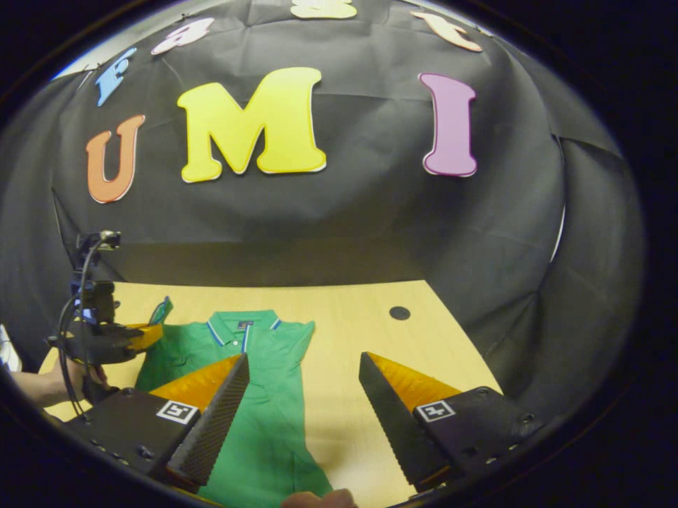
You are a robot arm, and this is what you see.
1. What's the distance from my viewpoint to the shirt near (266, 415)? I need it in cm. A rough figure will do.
26
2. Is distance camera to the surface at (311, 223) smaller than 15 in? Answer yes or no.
no
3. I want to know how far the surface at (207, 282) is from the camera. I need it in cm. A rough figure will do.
57
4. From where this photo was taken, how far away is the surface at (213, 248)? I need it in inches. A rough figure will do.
20
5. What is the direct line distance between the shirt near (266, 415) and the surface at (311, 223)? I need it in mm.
442
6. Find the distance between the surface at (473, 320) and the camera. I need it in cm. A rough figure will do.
61
